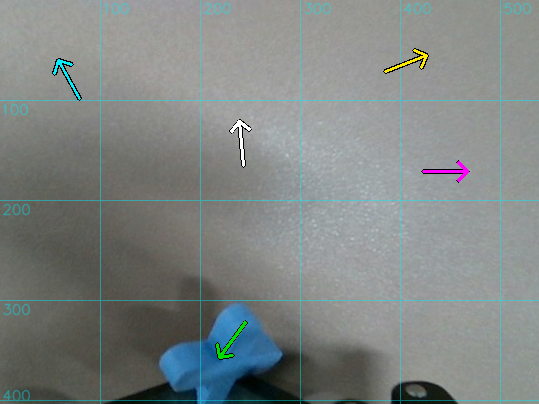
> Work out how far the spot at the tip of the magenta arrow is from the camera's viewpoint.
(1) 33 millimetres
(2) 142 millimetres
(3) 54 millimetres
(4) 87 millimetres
2
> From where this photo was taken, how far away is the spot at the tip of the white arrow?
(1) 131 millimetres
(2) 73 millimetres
1
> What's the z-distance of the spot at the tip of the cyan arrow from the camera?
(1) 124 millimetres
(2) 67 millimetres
1
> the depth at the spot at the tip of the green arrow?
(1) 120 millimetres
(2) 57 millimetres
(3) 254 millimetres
1
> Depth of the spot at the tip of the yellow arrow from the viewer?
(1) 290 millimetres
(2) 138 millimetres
2
